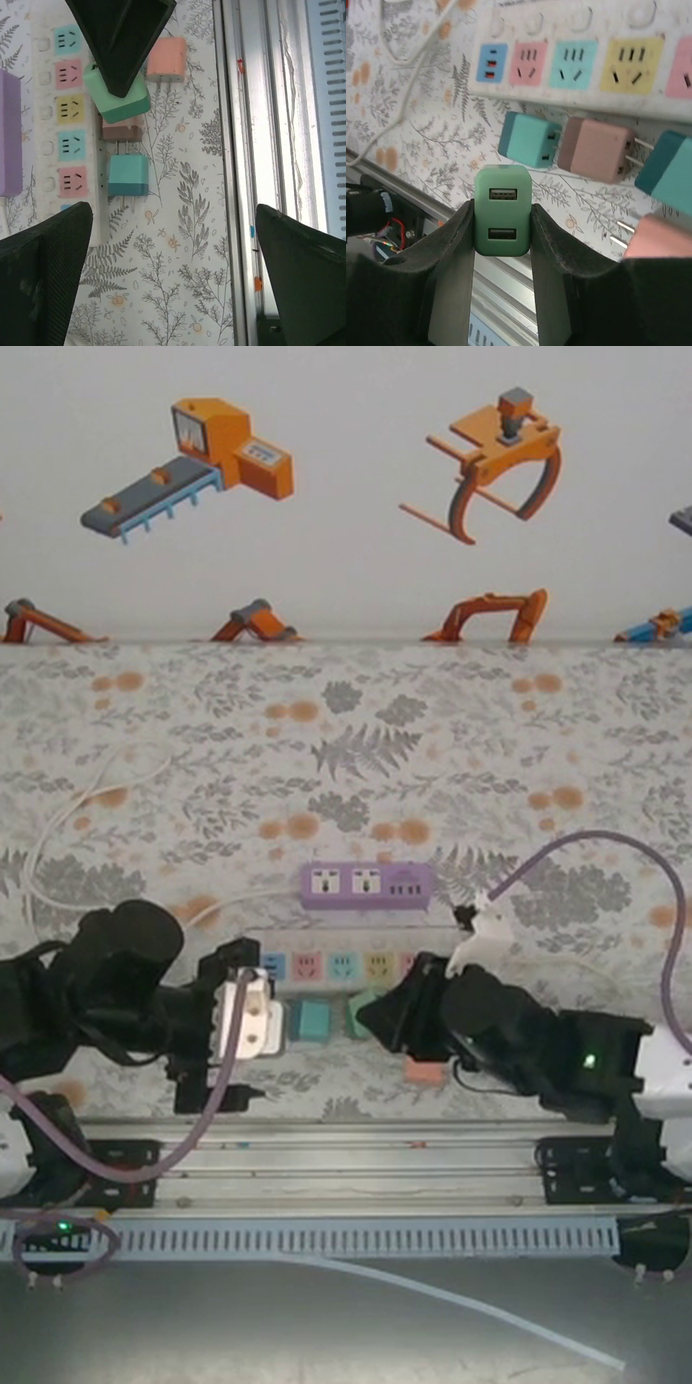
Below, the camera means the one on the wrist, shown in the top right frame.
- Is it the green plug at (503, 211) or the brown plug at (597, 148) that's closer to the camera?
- For the green plug at (503, 211) versus the brown plug at (597, 148), closer to the camera is the green plug.
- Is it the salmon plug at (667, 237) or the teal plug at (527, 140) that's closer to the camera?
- For the salmon plug at (667, 237) versus the teal plug at (527, 140), closer to the camera is the salmon plug.
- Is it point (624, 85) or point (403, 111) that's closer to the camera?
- For point (624, 85) versus point (403, 111), closer to the camera is point (624, 85).
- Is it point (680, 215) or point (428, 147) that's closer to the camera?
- For point (680, 215) versus point (428, 147), closer to the camera is point (680, 215).
